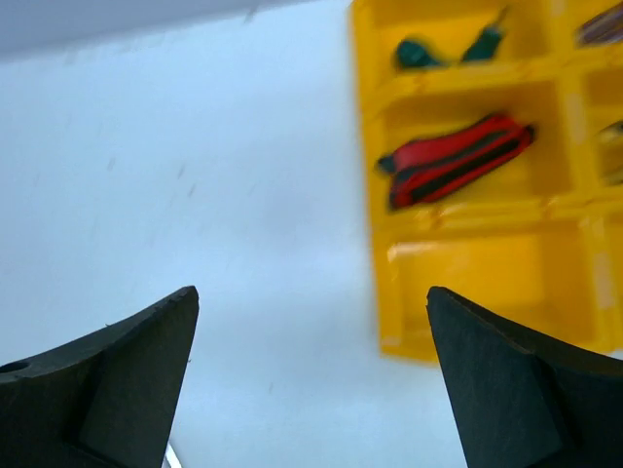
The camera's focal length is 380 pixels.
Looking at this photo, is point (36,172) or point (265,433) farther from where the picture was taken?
point (36,172)

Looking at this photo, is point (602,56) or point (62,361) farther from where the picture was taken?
point (602,56)

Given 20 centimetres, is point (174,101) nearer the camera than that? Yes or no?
no

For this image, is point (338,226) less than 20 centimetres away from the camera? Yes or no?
no

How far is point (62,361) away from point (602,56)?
40.6 centimetres

